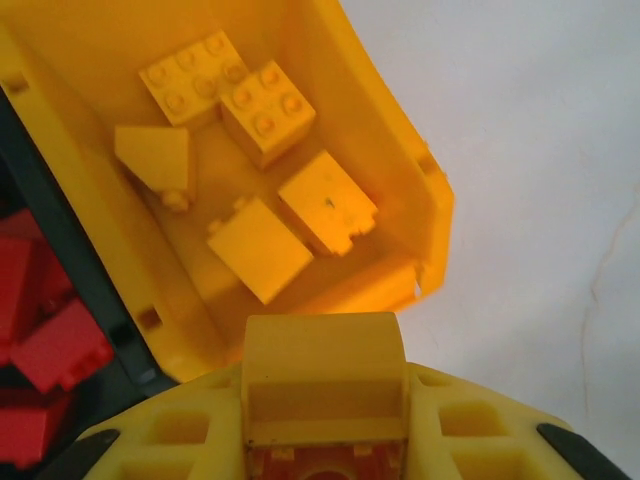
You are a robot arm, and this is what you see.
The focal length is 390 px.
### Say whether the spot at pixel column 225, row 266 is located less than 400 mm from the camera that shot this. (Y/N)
Y.

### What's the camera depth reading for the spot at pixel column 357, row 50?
150 mm from the camera.

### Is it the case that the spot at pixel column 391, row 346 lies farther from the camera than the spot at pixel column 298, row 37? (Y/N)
N.

